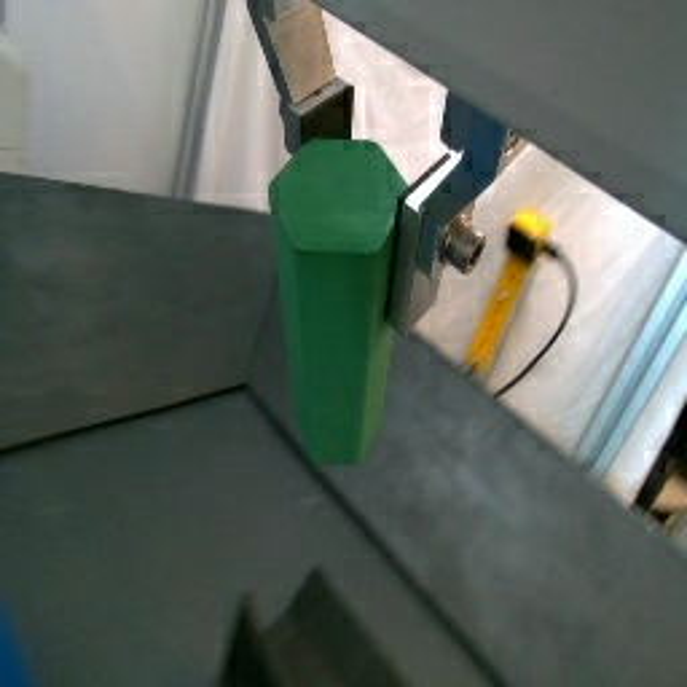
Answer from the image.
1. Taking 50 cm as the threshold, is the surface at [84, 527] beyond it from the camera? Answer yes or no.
No
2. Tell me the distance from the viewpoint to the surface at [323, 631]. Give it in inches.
14.7 in
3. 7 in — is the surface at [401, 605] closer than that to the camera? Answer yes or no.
No
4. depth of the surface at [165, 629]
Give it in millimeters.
339 mm
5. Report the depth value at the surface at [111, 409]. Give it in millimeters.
468 mm
